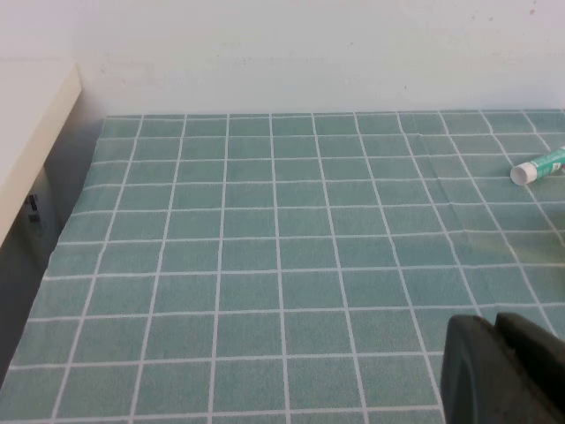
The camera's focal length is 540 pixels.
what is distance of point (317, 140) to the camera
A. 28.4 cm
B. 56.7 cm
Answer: B
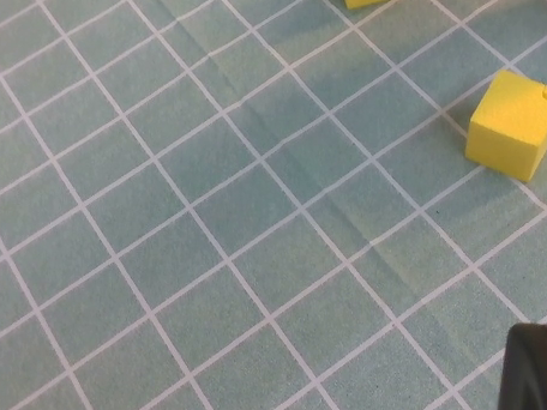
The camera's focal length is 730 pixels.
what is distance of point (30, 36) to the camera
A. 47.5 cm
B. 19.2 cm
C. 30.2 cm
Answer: A
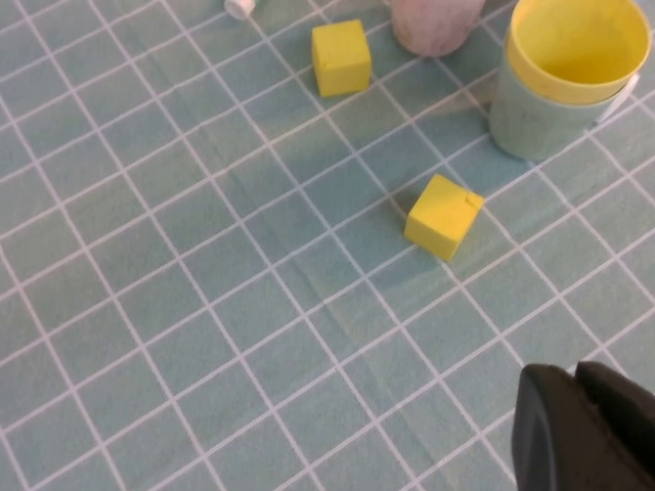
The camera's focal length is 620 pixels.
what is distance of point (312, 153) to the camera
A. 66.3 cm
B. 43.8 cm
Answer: B
